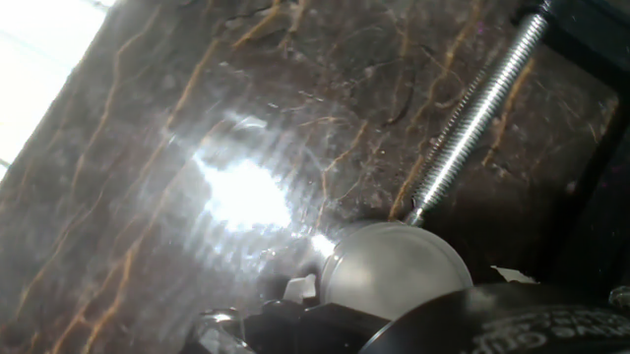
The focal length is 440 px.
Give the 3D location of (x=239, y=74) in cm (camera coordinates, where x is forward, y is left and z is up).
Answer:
(27.8, 5.1, 6.6)

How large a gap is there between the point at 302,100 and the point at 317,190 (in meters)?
0.06

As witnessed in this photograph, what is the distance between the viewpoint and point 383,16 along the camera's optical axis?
0.29 meters

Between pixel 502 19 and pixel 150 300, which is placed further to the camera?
pixel 502 19

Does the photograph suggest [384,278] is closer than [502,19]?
Yes

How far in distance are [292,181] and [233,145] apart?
43 mm

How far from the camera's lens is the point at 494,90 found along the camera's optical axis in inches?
10.45

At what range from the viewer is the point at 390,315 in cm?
19.6

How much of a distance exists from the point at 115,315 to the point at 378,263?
16.6cm

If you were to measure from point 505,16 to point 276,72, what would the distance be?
15.3 centimetres

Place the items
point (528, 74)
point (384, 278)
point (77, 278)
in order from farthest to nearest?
1. point (528, 74)
2. point (77, 278)
3. point (384, 278)

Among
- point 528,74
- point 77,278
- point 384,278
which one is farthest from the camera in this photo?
point 528,74

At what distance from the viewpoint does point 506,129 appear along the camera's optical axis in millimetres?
284

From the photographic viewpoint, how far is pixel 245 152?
27.4 cm

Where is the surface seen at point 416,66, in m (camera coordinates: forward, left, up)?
(0.284, -0.061, 0.072)

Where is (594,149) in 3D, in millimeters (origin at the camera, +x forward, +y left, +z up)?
(287, -175, 19)

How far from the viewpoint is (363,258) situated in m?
0.20

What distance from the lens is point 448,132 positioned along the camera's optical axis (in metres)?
0.28

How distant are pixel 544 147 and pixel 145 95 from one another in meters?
0.25

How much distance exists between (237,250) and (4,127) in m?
0.16

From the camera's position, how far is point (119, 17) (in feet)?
0.91

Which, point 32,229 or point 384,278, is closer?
point 384,278

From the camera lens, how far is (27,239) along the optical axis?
264mm
